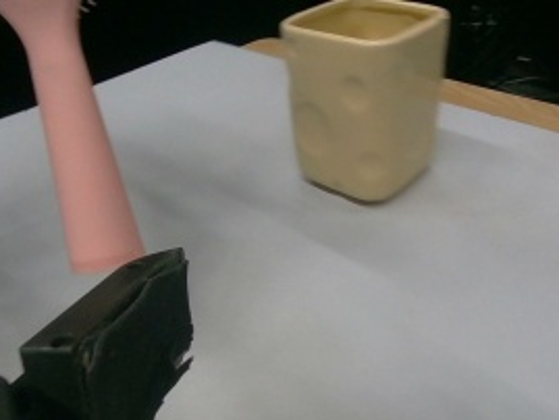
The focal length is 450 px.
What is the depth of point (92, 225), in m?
0.177
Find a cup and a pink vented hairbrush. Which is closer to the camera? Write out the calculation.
Cup: pixel (366, 46), depth: about 23.9 cm
Pink vented hairbrush: pixel (102, 240), depth: about 18.0 cm
Compare the depths: 18.0 < 23.9
Closer: pink vented hairbrush
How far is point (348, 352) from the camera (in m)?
0.227
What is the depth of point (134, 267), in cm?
8.3
